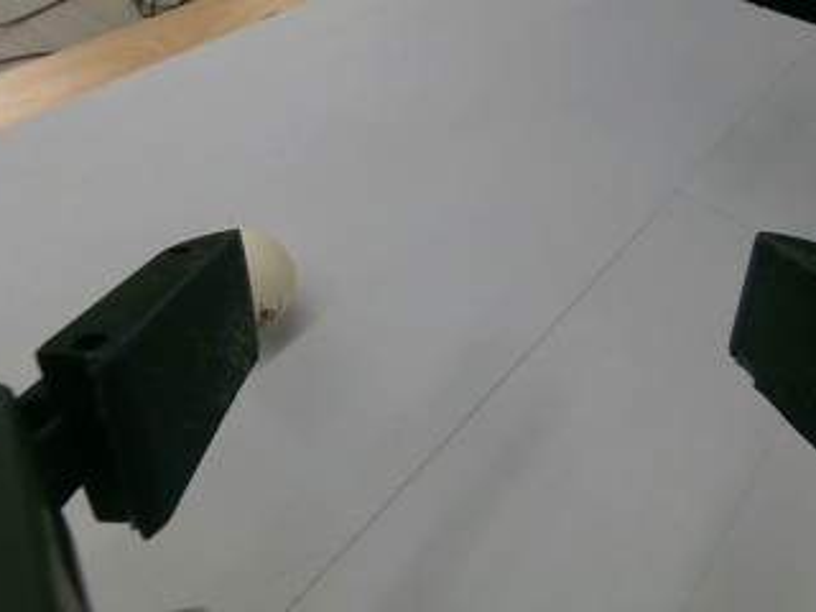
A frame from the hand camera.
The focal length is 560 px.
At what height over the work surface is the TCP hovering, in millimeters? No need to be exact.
104 mm

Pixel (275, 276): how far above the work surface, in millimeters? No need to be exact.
26 mm

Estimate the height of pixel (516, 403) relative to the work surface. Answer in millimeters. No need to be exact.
0 mm

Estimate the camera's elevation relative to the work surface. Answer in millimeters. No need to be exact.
185 mm

